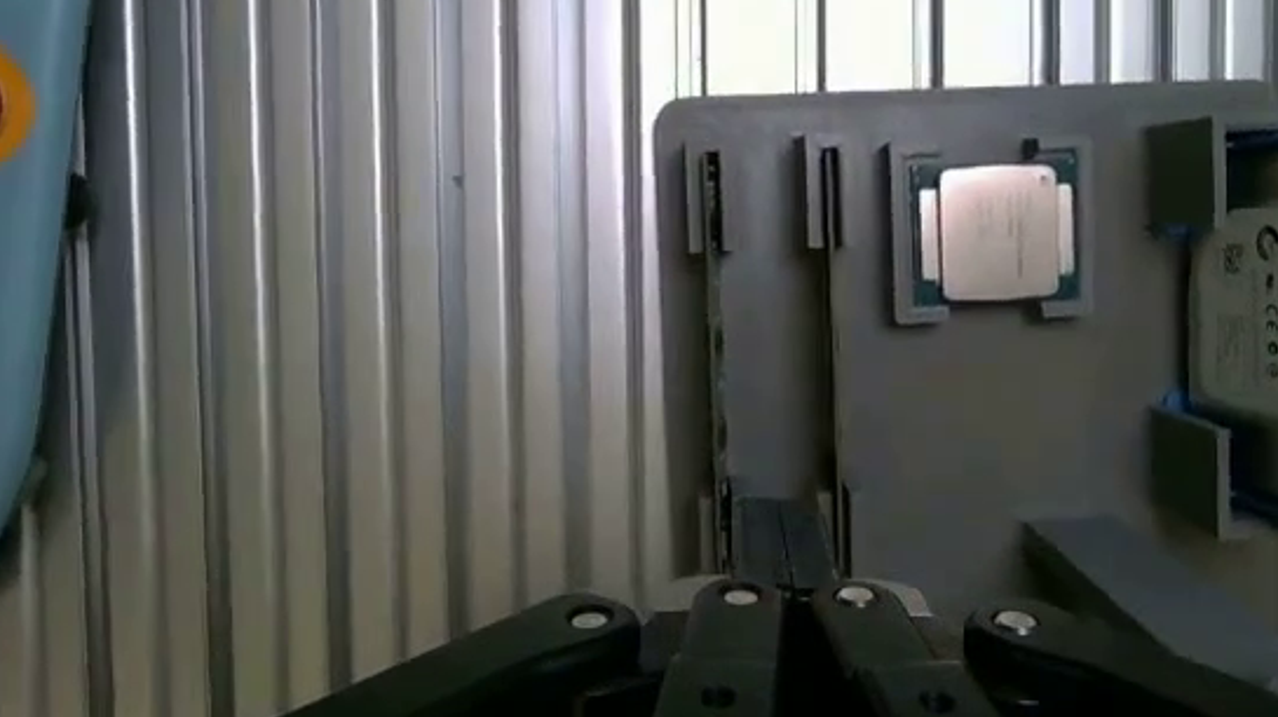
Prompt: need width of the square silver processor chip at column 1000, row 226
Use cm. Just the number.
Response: 4.4

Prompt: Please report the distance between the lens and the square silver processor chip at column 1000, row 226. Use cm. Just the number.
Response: 29.2

